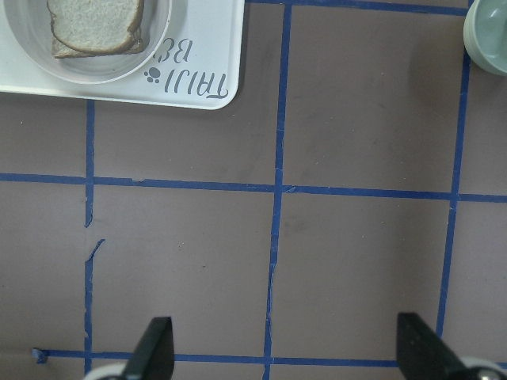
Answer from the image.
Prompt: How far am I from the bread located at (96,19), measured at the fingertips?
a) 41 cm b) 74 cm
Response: a)

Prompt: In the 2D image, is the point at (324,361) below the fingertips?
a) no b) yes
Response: b)

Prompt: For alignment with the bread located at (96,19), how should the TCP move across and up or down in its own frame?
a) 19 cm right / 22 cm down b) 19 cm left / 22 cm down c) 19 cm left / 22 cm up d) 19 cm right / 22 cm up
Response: c)

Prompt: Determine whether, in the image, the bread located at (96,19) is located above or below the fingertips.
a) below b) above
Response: b)

